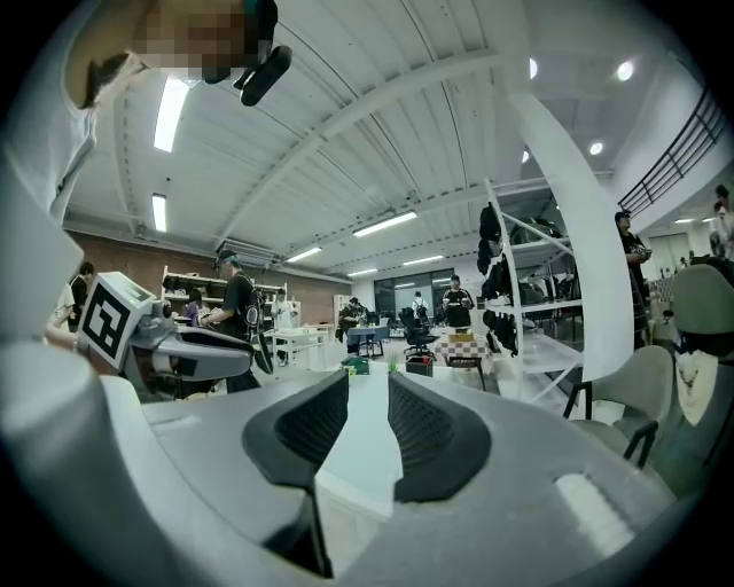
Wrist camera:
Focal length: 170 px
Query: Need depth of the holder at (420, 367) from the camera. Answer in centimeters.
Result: About 57.3 cm.
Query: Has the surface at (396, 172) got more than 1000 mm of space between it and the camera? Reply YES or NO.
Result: YES.
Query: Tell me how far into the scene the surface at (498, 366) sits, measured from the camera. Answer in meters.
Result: About 2.030 m.
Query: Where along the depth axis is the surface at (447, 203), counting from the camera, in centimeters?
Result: About 244.2 cm.
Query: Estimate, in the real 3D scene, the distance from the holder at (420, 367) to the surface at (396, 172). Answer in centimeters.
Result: About 236.5 cm.
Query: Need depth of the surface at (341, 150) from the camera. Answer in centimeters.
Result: About 168.0 cm.
